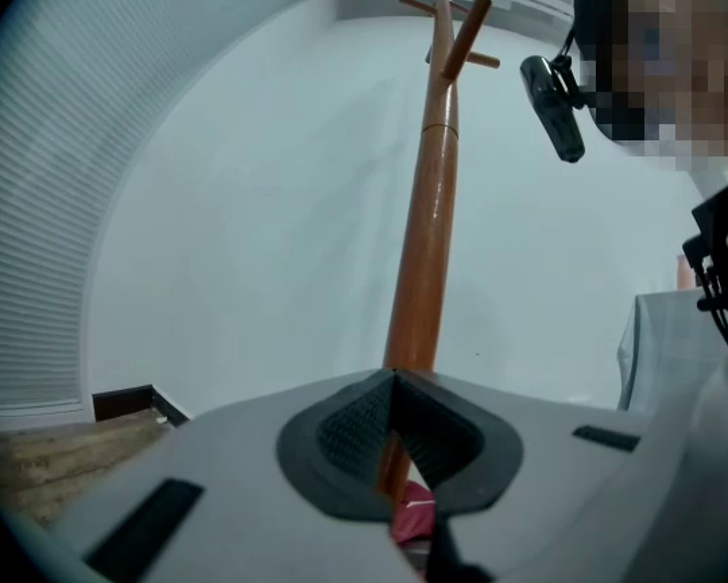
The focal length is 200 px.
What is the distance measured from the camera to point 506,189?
43.7 centimetres

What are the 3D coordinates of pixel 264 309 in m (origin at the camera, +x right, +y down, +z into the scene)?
(-0.238, 0.046, 0.475)

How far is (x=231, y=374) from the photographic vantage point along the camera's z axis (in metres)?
0.462

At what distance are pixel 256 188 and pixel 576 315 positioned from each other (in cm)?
97.0

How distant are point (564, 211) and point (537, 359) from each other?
1.473 feet

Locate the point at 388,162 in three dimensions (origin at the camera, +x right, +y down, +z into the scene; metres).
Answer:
(0.060, -0.344, 0.477)

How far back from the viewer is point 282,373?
467 mm

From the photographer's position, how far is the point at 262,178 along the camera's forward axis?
0.507 metres

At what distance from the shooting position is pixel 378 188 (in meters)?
0.473

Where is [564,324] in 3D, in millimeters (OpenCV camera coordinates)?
(530, 104, 395)

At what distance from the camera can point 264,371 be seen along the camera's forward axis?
1.540 feet

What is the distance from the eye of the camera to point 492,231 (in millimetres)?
435

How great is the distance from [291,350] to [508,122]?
962mm

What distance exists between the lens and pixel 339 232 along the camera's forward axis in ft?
1.551

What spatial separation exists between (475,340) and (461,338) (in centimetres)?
3.5

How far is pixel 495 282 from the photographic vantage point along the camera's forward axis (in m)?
0.426

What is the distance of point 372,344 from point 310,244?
27.3 centimetres

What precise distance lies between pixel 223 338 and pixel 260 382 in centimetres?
14.5
